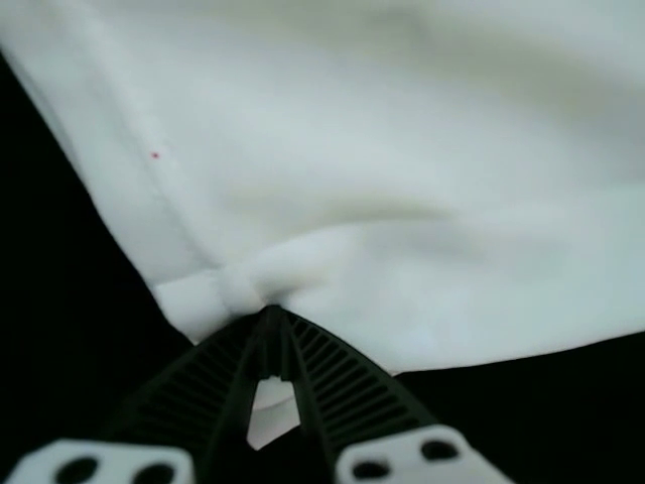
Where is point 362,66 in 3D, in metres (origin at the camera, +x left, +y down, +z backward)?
(-0.013, -0.044, -0.119)

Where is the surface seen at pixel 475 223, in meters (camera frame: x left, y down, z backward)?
(-0.055, -0.004, -0.155)

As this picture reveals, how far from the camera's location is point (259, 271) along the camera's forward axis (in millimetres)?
149

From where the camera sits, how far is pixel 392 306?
16.1 centimetres

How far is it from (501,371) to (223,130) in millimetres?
119

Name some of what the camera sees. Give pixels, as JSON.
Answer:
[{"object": "white shirt", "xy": [383, 152]}]

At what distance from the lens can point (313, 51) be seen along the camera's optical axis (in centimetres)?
11.6

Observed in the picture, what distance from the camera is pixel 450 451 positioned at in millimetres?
88

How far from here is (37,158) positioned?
4.63 inches

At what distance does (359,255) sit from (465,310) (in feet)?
0.151

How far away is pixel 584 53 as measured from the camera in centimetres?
11.9

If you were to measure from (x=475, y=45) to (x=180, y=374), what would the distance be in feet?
0.360

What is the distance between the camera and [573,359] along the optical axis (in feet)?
0.502

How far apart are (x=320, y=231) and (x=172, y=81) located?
6.3 cm

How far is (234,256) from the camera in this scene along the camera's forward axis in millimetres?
147
